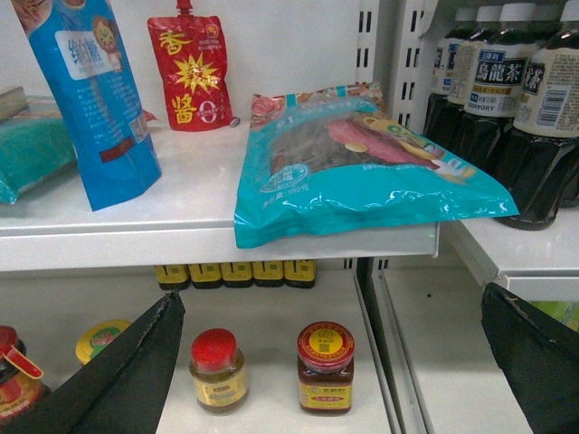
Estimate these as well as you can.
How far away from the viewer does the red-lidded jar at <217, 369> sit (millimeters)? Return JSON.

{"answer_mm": 429}

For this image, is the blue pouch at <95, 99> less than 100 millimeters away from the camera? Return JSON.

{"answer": false}

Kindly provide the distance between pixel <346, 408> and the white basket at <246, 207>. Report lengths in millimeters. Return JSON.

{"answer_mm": null}

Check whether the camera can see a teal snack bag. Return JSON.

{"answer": true}

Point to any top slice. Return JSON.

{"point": null}

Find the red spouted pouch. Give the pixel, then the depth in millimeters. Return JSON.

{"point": [192, 72], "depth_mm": 508}

